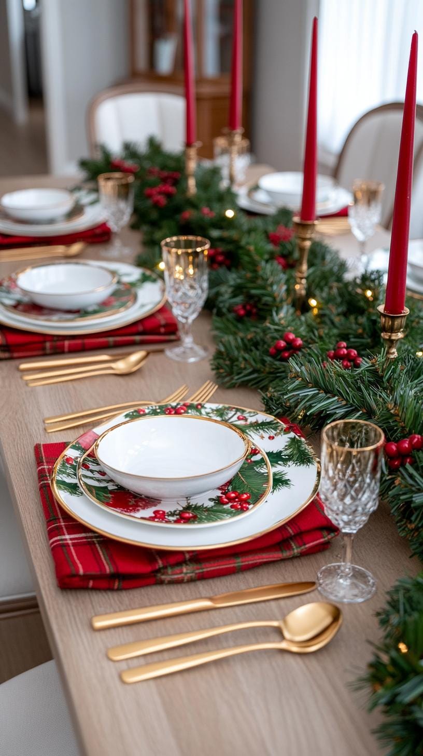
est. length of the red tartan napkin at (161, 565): 25.0 cm
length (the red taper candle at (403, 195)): 28.0 cm
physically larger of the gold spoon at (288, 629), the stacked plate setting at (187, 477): The stacked plate setting
